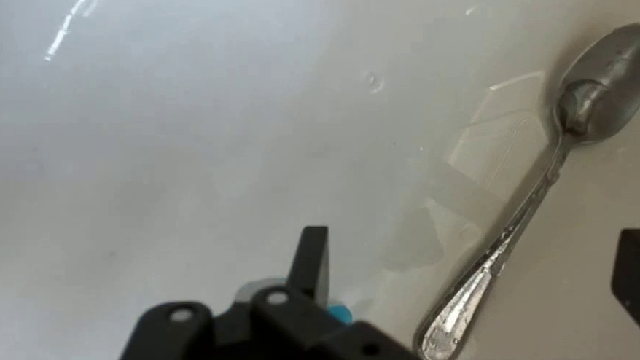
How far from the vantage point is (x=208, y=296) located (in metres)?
0.249

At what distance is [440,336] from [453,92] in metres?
0.121

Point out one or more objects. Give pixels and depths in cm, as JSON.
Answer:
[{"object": "sink floor", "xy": [189, 143], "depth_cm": 24.8}, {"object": "slanting handle", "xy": [469, 293], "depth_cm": 26.0}]

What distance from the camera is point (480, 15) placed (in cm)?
26.1

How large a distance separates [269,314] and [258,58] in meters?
0.165

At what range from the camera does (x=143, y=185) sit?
24.6cm

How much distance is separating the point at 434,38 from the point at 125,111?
14.7cm

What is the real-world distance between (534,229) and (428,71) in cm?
9.7

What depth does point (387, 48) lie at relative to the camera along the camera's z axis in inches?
10.12

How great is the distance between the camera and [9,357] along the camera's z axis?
24.0 cm

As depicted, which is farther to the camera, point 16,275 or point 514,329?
point 514,329

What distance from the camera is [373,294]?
256 millimetres

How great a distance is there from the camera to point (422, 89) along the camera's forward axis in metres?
0.258

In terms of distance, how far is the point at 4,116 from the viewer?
0.789ft

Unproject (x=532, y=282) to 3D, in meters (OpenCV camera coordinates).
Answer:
(0.108, 0.052, 0.263)

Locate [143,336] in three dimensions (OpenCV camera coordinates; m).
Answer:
(-0.033, 0.030, 0.104)
